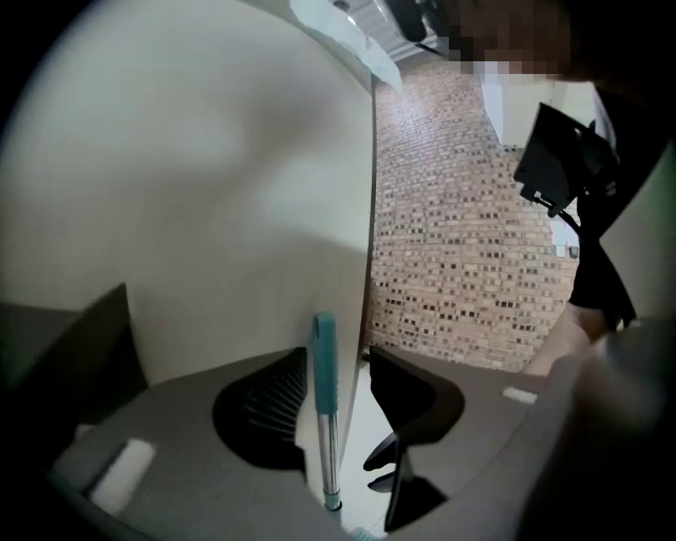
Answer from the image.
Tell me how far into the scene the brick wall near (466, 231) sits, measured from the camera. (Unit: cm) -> 125.7 cm
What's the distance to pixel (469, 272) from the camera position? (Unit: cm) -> 122.4 cm
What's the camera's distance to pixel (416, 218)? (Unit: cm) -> 158.9 cm
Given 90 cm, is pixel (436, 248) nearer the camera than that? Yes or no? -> No
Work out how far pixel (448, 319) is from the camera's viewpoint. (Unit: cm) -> 130.2 cm
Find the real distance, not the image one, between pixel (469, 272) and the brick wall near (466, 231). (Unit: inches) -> 15.1 in
